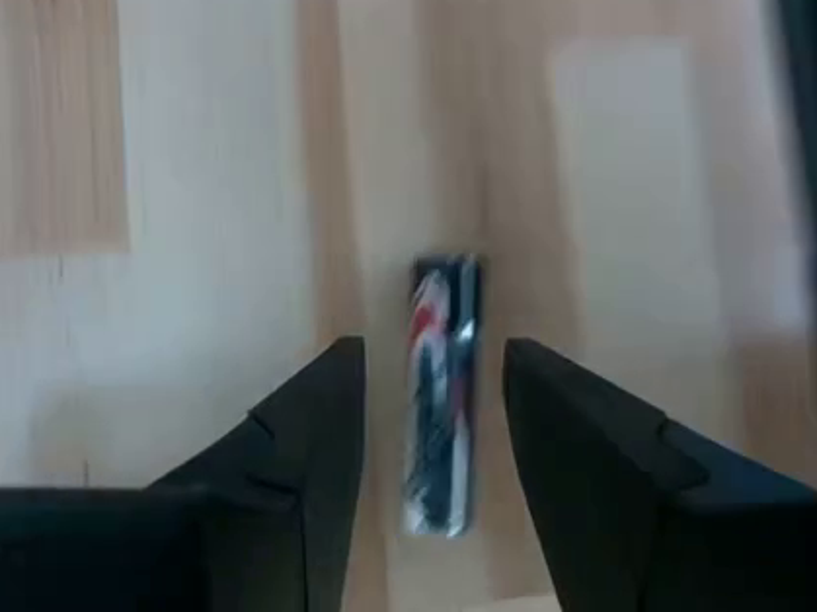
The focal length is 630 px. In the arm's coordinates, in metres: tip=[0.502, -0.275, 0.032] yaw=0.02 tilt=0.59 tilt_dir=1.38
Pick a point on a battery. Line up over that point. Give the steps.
Battery: at (443, 332)
Where the gripper would land: (426, 380)
Offset right in the picture ≈ 0.003 m
Offset up in the picture ≈ 0.008 m
Picture right, in the arm's axes = (cos(yaw), sin(yaw)) = (cos(0.02), sin(0.02)) = (1.000, 0.020)
Picture up, in the arm's axes = (-sin(yaw), cos(yaw)) = (-0.020, 1.000)
Move = offset right * picture right + offset up * picture up = 0.003 * (1.000, 0.020) + 0.008 * (-0.020, 1.000) = (0.003, 0.008) m
Target = tip + move = (0.502, -0.275) + (0.003, 0.008) = (0.505, -0.267) m
Length of the move = sqrt(0.003^2 + 0.008^2) = 0.009 m
Lined up already (within 0.02 m)? 0.009 < 0.02, so yes
